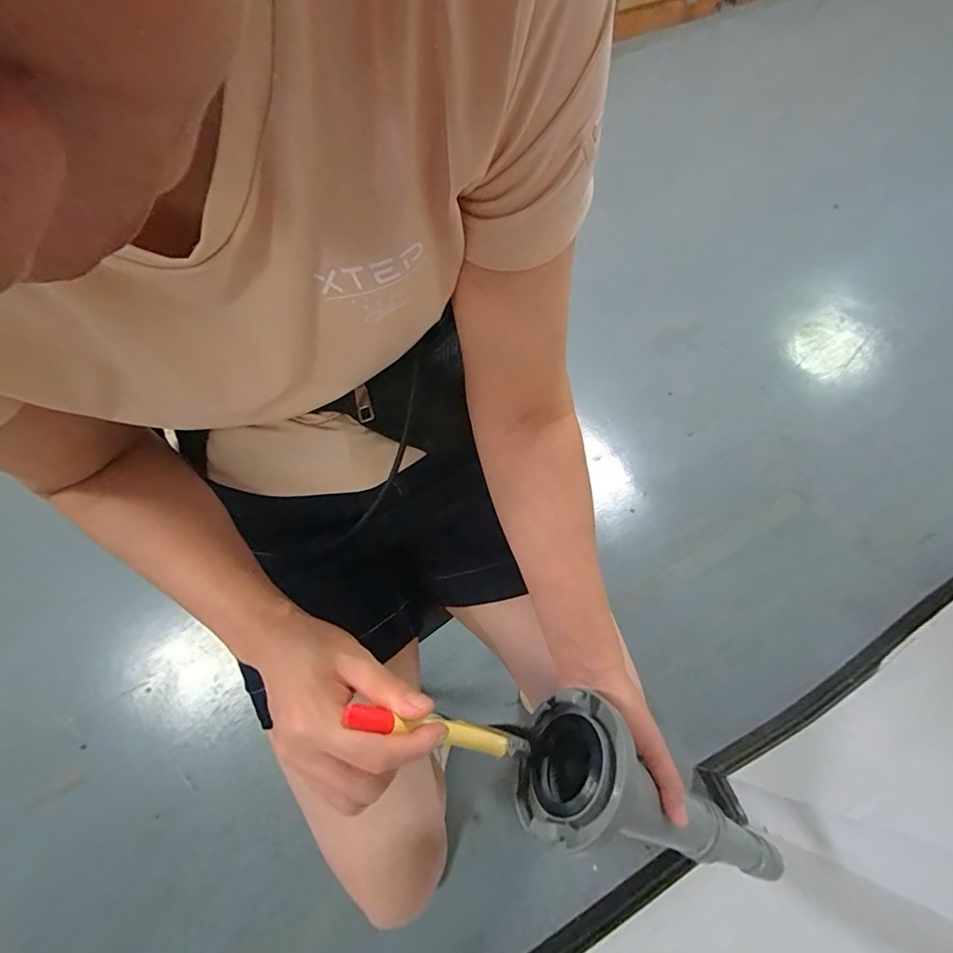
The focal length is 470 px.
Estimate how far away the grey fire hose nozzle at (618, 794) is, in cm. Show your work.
Edge pixels: (557, 692), (772, 879)
Physical size across the view ≈ 23.8 cm
Size in pixels = √((772 − 557)² + (879 − 692)²) = 285 px
Depth = focal length × physical size ÷ size in pixels = 470 × 23.8 ÷ 285 = 39.2 cm
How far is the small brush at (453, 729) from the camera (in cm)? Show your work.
Edge pixels: (343, 712), (528, 748)
Physical size across the view ≈ 11.6 cm
Size in pixels = √((528 − 343)² + (748 − 712)²) = 188 px
Depth = focal length × physical size ÷ size in pixels = 470 × 11.6 ÷ 188 = 29.0 cm
